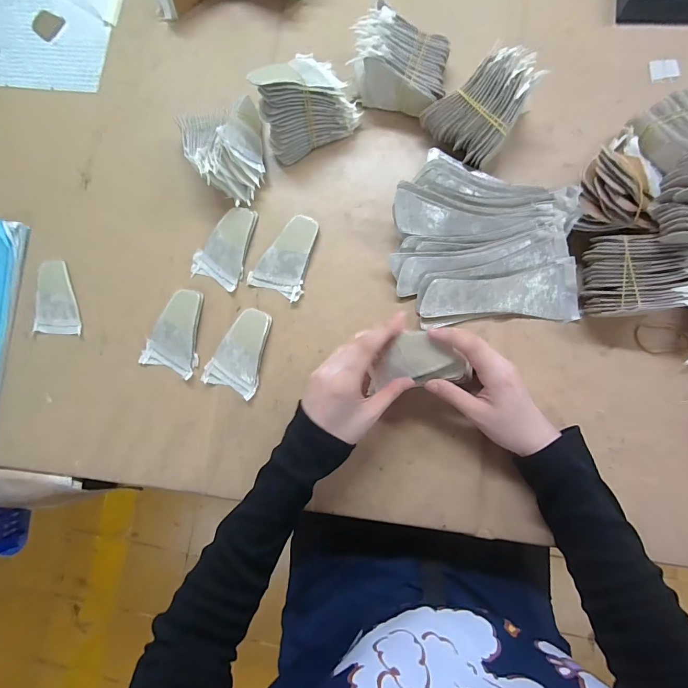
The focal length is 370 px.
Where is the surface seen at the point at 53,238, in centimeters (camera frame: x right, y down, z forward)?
(-36.3, -13.2, 46.5)

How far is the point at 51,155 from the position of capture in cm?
47.4

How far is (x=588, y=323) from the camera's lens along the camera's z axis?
1.279ft

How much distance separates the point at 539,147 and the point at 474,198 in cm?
12.3

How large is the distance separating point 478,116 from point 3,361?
61.2cm

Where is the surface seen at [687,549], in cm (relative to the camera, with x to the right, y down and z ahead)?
(32.3, 19.3, 34.3)

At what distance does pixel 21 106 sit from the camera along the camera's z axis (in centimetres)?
48.5

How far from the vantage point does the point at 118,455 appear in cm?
42.5

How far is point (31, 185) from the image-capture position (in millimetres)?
474

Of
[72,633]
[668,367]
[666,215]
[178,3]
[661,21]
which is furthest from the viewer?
[72,633]

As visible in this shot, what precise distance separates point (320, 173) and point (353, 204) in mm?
57

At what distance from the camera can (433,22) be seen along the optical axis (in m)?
0.454

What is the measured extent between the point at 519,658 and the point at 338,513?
0.631ft

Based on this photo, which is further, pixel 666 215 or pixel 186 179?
pixel 186 179

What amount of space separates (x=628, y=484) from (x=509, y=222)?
286 millimetres

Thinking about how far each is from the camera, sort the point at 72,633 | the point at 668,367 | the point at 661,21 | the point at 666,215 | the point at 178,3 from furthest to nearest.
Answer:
the point at 72,633 → the point at 178,3 → the point at 661,21 → the point at 668,367 → the point at 666,215

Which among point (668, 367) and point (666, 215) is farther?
point (668, 367)

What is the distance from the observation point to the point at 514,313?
40.2 cm

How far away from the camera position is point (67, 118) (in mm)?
477

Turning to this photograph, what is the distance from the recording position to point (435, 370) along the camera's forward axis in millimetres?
348

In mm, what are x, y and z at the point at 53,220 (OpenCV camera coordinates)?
(-366, -157, 470)

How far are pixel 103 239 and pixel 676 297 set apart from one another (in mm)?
621

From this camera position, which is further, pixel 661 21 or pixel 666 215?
pixel 661 21
